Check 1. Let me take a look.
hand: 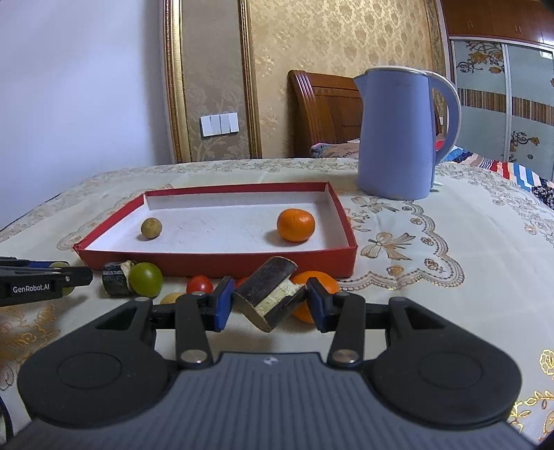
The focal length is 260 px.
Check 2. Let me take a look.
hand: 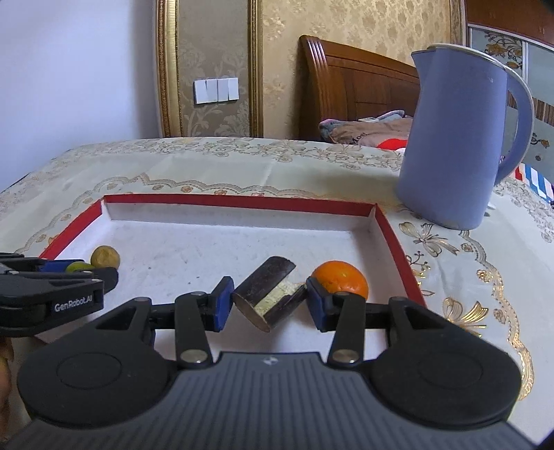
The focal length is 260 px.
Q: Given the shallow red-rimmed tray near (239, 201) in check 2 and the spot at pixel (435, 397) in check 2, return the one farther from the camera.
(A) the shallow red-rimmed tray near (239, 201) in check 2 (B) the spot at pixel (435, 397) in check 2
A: A
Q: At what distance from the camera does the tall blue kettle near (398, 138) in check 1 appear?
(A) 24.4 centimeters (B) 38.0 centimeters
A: B
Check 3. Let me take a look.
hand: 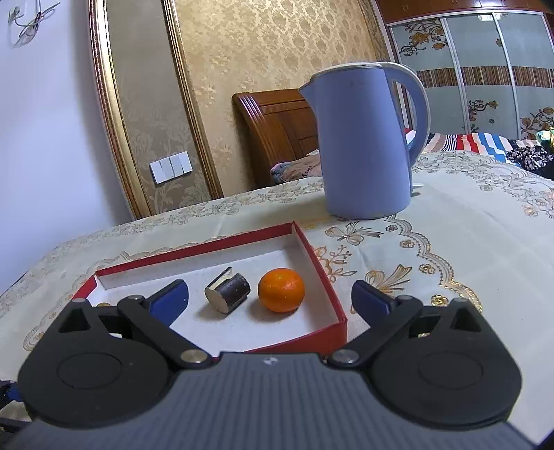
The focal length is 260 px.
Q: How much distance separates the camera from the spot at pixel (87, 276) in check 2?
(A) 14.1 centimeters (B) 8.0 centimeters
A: A
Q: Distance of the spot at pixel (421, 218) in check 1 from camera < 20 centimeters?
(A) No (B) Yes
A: A
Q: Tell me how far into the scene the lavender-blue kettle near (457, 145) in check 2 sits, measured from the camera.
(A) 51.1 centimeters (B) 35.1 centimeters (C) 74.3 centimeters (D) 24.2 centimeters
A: D
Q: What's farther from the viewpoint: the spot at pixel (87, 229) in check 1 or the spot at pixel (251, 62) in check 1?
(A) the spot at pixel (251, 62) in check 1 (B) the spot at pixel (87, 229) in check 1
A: A
